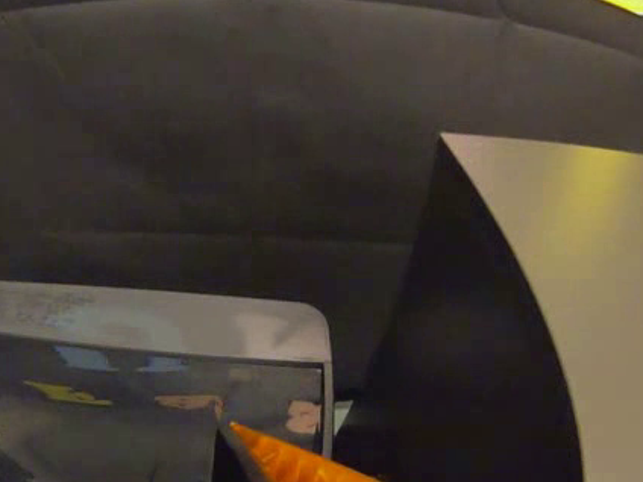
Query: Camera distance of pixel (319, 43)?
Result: 54.8 centimeters.
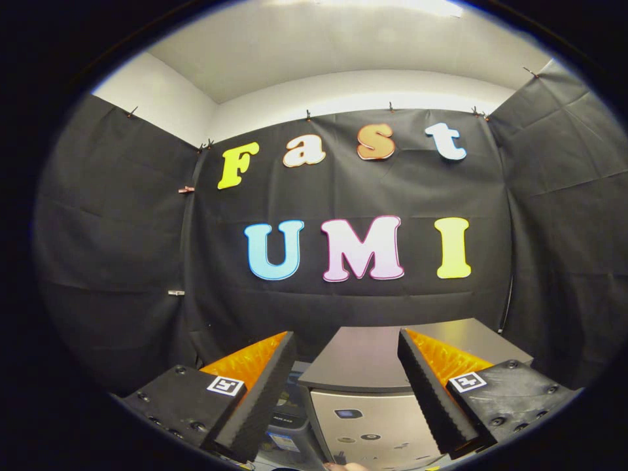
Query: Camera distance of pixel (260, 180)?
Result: 111.5 centimeters.
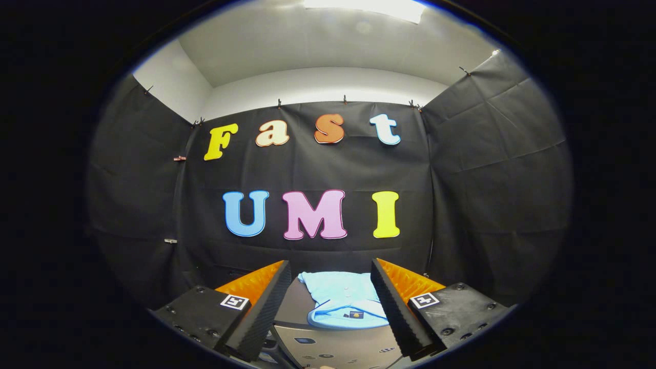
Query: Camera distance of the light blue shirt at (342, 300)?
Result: 35.2 centimeters.
